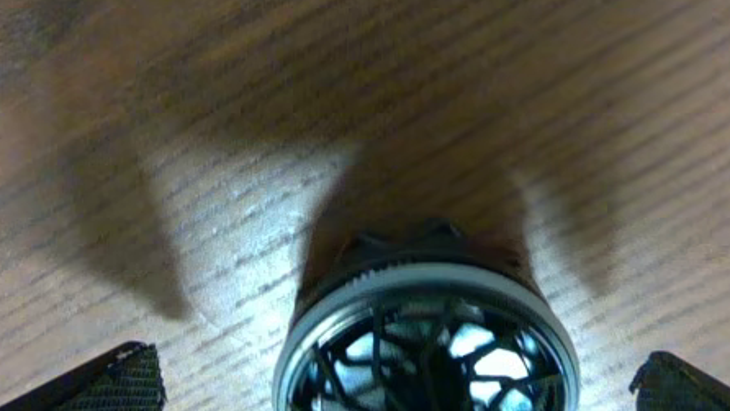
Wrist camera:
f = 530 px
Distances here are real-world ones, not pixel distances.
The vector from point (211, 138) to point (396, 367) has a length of 5.1cm.
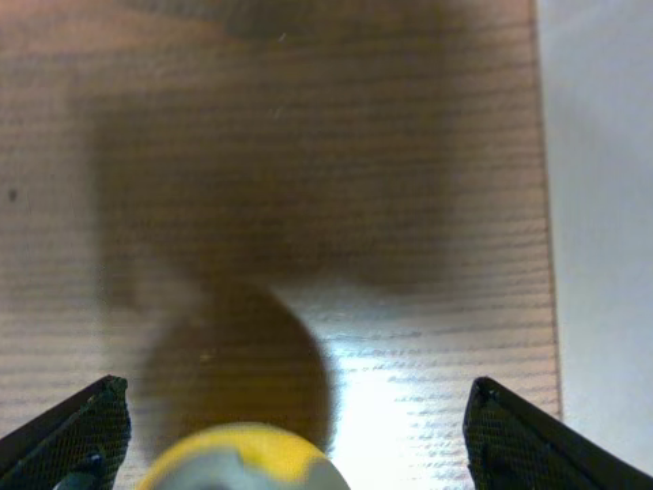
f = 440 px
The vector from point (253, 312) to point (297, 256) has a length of 2.0cm.
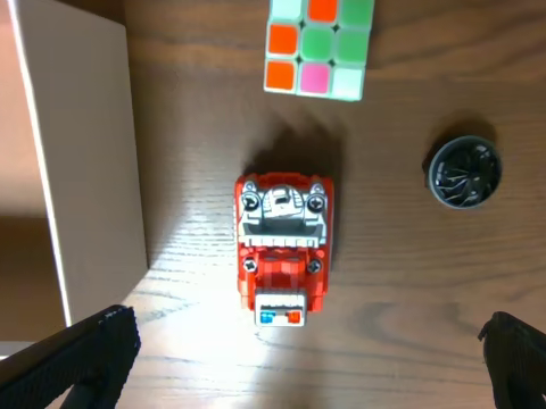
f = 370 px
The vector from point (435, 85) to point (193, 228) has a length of 20.9cm.
